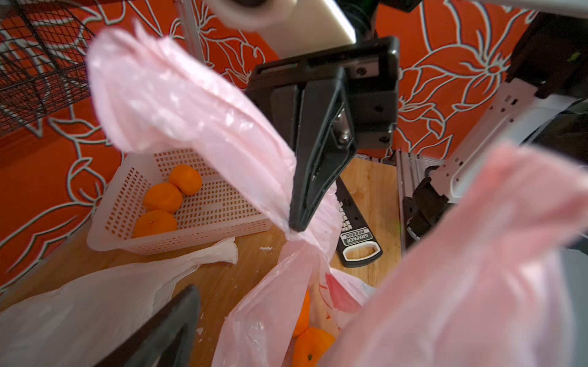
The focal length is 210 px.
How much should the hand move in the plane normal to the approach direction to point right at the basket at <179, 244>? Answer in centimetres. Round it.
24 to the left and 22 down
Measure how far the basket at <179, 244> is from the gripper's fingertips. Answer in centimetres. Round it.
41
